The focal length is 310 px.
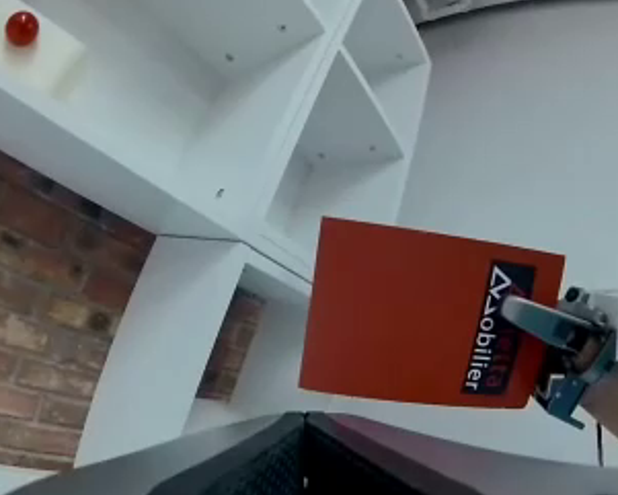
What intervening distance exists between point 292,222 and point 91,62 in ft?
1.600

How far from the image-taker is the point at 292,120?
0.351 meters

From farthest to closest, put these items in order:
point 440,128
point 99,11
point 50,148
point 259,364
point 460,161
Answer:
1. point 440,128
2. point 460,161
3. point 259,364
4. point 99,11
5. point 50,148

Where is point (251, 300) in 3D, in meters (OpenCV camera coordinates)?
(-0.125, 0.116, 0.660)

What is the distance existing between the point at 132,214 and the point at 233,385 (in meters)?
0.398

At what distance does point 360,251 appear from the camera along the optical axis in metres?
0.279

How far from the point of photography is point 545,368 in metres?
0.275

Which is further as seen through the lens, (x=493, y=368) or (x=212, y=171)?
(x=212, y=171)

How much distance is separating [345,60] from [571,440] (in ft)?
2.728

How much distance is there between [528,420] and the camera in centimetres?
53.0

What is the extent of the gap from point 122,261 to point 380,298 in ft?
1.462

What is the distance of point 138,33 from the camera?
0.412m

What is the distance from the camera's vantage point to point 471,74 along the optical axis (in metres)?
1.064

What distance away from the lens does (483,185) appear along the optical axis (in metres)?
0.843

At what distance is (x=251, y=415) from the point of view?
20.99 inches

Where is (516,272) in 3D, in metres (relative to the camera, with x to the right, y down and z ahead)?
(0.200, 0.022, 0.267)

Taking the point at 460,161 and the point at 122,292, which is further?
the point at 460,161

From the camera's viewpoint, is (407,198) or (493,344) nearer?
(493,344)

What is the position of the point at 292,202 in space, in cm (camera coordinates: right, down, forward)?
(-3.7, -10.4, 70.3)

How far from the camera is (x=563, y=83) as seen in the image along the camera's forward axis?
813mm

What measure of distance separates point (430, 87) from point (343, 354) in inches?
49.01

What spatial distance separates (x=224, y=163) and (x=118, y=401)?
340 mm

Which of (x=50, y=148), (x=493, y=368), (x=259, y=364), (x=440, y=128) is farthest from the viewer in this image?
(x=440, y=128)
